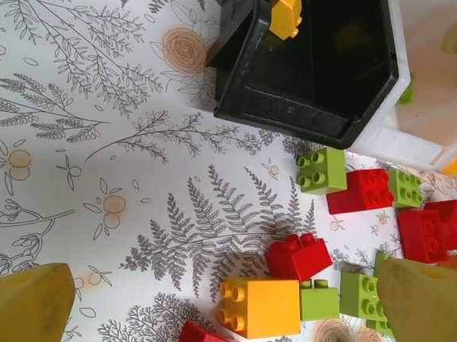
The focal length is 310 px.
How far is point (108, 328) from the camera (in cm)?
17.1
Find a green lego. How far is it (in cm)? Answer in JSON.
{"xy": [322, 169], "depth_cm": 23.6}
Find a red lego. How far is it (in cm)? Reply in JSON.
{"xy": [298, 255], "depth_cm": 20.2}
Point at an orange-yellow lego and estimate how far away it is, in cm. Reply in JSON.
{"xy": [268, 307], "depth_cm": 18.2}
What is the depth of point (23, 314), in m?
0.072
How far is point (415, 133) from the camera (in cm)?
31.1
